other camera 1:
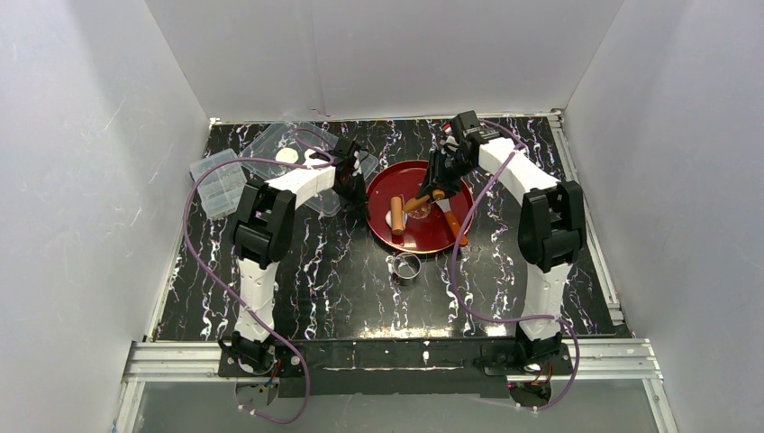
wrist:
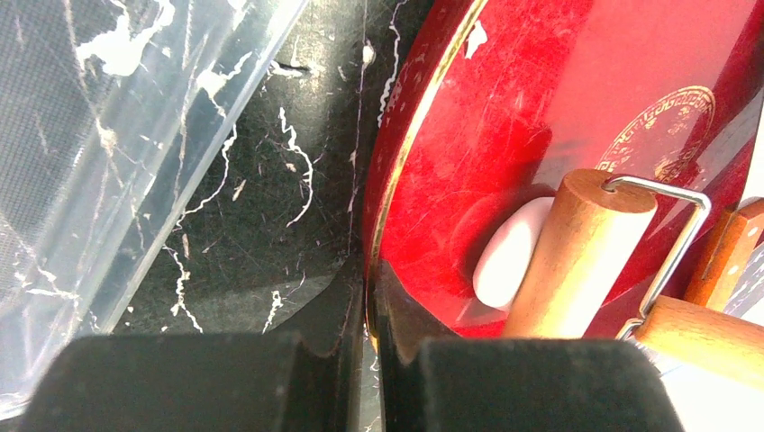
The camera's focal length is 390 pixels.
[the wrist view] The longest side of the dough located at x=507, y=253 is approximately 4.8 cm.
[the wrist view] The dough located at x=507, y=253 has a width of 1.7 cm.
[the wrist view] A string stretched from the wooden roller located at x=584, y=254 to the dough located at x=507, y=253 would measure 2.7 cm.
